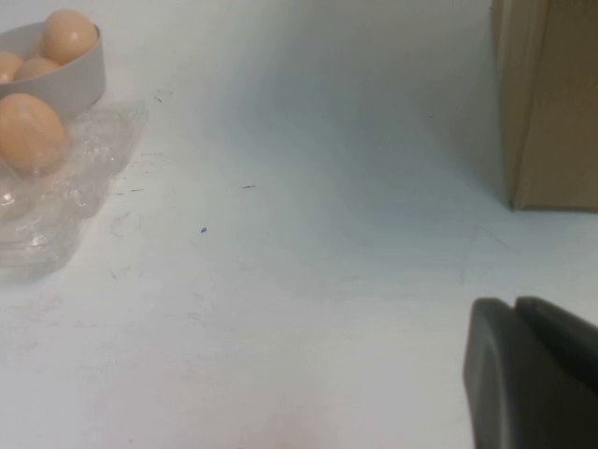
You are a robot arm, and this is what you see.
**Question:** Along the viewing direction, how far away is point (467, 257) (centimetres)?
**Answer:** About 28.9 cm.

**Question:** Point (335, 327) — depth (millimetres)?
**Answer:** About 268 mm from the camera.

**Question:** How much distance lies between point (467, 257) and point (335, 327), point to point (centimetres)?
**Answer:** Roughly 7.9 cm in a straight line.

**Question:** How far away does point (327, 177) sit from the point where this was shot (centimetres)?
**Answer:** It's 35.6 cm away.

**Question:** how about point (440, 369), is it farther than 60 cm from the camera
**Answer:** no

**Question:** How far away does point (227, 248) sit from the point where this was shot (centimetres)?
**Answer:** About 31.9 cm from the camera.

